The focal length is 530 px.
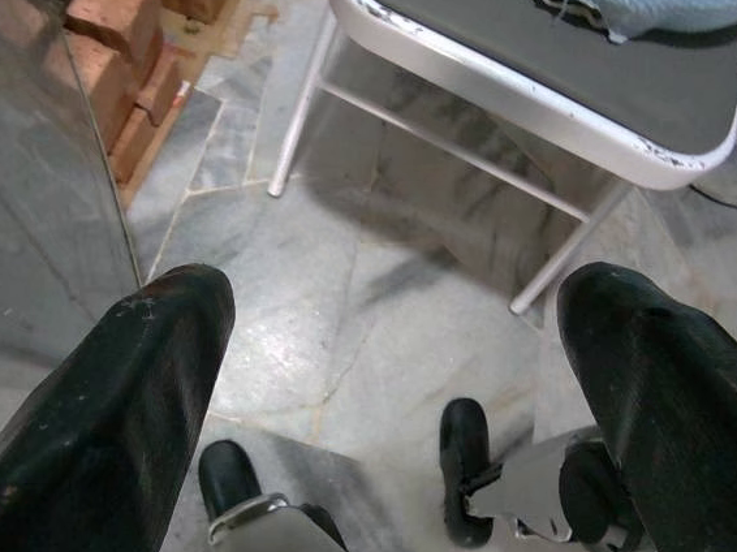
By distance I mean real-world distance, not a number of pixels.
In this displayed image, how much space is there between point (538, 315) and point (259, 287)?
1.369 ft

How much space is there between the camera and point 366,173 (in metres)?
0.81

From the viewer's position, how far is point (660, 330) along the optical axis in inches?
2.90

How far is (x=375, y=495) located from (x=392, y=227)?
377 millimetres

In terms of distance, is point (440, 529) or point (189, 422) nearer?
point (189, 422)

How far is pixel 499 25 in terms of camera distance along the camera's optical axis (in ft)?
1.36

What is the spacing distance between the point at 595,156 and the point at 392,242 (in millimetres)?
402

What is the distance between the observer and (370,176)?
81.3 centimetres

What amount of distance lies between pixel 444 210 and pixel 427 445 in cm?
34.9

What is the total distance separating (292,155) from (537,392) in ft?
1.61

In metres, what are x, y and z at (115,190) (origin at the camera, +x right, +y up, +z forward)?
(-0.337, 0.113, 0.693)

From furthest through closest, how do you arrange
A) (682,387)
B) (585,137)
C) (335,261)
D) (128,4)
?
(335,261) > (128,4) > (585,137) > (682,387)

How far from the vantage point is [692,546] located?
0.225 feet

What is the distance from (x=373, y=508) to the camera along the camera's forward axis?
0.70 m

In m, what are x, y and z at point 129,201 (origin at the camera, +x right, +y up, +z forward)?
(-0.339, 0.106, 0.741)

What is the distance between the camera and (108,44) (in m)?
0.62

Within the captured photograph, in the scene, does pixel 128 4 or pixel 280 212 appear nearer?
pixel 128 4

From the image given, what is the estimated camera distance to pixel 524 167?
85.9cm

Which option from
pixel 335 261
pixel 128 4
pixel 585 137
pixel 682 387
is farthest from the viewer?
pixel 335 261

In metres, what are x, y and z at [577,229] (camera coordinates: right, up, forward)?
(0.271, 0.060, 0.686)

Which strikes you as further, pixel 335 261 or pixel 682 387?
pixel 335 261

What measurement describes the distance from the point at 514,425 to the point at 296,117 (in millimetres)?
523

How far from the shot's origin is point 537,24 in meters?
0.42
